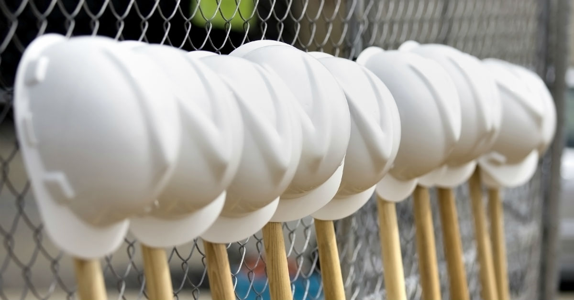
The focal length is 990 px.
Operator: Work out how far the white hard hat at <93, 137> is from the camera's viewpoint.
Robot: 120.5 cm, roughly.
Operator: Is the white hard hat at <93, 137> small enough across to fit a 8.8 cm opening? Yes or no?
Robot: no
